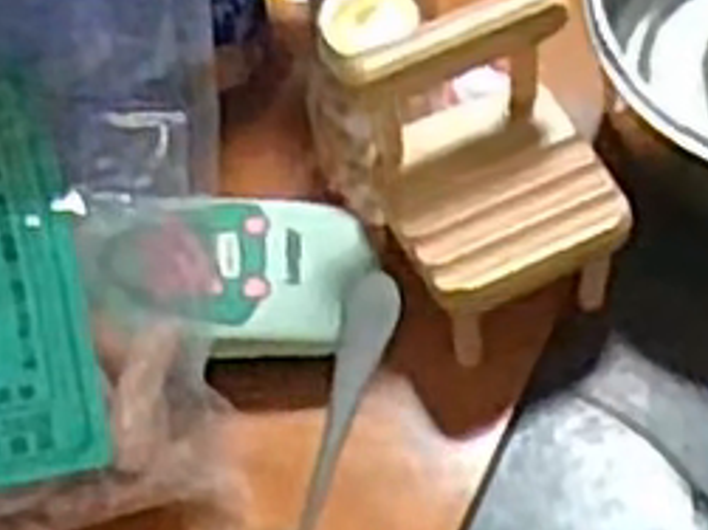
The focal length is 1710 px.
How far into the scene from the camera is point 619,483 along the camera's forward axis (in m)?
0.618

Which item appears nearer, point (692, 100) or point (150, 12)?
point (150, 12)

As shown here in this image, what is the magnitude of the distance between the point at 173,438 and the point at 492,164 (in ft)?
0.492

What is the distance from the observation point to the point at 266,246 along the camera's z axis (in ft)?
2.079

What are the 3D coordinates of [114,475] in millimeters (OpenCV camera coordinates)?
(-81, 71, 590)

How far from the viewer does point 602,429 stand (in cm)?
63.2

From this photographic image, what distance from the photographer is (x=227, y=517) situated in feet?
1.991

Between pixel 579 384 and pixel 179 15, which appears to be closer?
pixel 179 15

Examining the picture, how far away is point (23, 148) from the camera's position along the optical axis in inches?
23.61

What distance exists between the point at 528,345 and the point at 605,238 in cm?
6.1

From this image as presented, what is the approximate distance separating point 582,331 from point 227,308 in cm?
13.5

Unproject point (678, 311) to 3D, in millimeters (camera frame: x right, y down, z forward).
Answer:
(124, 18, 648)

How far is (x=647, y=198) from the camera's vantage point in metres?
0.656

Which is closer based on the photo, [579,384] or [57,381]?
[57,381]

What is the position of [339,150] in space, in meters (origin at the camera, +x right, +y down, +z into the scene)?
(-0.005, -0.045, 0.679)

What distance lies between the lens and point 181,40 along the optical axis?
59.5 cm

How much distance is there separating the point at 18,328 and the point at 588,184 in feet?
0.669

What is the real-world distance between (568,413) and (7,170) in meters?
0.219

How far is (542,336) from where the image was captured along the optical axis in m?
0.647

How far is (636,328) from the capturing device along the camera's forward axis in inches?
25.63

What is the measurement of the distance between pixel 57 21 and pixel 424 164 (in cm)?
13.6
